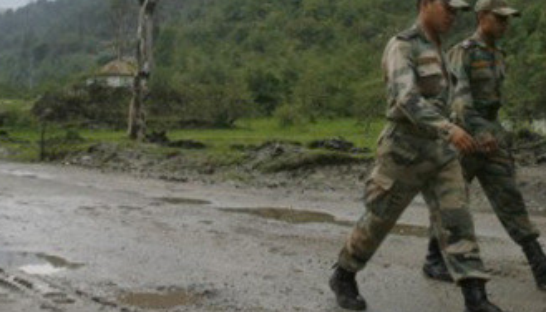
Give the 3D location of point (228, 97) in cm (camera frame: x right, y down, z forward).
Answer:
(-215, -290, 3780)

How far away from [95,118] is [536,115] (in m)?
22.2

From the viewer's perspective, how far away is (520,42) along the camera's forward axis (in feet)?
153

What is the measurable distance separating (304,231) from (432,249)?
94.7 inches

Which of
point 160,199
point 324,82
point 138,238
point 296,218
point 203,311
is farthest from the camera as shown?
point 324,82

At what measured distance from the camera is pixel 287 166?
14884 mm

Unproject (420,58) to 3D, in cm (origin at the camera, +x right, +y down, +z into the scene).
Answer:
(91, -60, 464)

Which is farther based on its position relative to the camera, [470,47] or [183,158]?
[183,158]

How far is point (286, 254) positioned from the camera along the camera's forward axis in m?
6.71

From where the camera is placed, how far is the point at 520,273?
587 centimetres

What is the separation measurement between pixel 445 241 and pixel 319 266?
187 centimetres

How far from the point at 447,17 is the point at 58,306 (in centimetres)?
298

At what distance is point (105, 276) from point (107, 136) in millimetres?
23255

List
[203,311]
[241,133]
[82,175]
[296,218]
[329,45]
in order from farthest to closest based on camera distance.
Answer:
[329,45], [241,133], [82,175], [296,218], [203,311]

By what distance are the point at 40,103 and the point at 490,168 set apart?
38.5 m

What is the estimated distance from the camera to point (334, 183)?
1329cm

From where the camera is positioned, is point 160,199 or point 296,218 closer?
point 296,218

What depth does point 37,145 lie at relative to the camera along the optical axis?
24.0 metres

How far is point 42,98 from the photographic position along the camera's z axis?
4219 cm

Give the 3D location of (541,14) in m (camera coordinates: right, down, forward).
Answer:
(17.72, -9.32, 48.51)

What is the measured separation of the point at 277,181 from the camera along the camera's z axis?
13.9 m

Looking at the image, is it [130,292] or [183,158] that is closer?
[130,292]

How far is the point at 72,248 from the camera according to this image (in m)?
7.04
